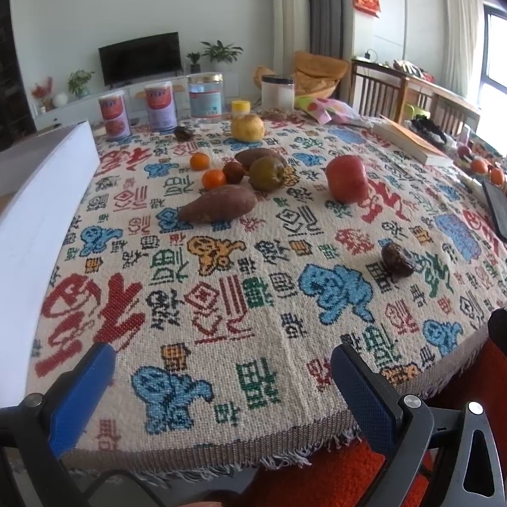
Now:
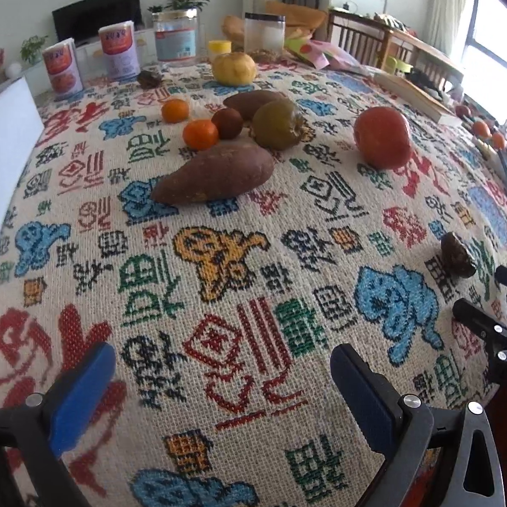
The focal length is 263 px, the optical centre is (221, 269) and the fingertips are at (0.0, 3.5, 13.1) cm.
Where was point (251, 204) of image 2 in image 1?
[239, 225]
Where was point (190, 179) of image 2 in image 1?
[199, 207]
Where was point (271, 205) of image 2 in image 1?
[252, 226]
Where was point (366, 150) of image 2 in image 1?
[333, 190]
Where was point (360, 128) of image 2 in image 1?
[327, 173]
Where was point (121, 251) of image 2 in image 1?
[154, 246]
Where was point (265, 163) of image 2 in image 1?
[248, 199]
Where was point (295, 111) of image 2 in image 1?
[277, 164]
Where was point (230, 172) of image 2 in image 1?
[224, 204]
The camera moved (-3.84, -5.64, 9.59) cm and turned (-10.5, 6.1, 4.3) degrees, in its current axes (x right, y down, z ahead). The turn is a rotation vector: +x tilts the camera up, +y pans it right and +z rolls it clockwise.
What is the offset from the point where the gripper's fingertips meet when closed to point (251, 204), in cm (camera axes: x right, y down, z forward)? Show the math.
Same point in image 1: (239, 225)
Lens distortion: small
Corrected for the turn = (239, 225) rotated by (10.5, -6.1, -4.3) degrees = (206, 173)
Disparity in x = 206 - 251 = -45 px
Pixels from centre = 206 - 221 = -15 px
Depth = (focal length × move right - pixels from centre × move ahead) / disparity = (263 × (-3.84) - (-15) × 9.59) / (-45) = (-1009.92 - (-143.85)) / (-45) = -866.07 / (-45) = 19.2 cm
Right of the camera ≈ 2.2 cm
Down from the camera ≈ -4.9 cm
From the fingertips = (right, down, depth) - fingertips = (2.2, -4.9, 19.2) - (0.0, 3.5, 13.1) = (2.2, -8.4, 6.1) cm
Between the fingers? no
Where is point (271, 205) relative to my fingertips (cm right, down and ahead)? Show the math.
Same point in image 1: (252, 226)
Lens distortion: small
Corrected for the turn = (252, 226) rotated by (10.5, -6.1, -4.3) degrees = (219, 174)
Disparity in x = 219 - 271 = -52 px
Pixels from centre = 219 - 221 = -2 px
Depth = (focal length × move right - pixels from centre × move ahead) / disparity = (263 × (-3.84) - (-2) × 9.59) / (-52) = (-1009.92 - (-19.18)) / (-52) = -990.74 / (-52) = 19.1 cm
Right of the camera ≈ 3.8 cm
Down from the camera ≈ -4.8 cm
From the fingertips = (right, down, depth) - fingertips = (3.8, -4.8, 19.1) - (0.0, 3.5, 13.1) = (3.8, -8.3, 6.0) cm
Between the fingers? no
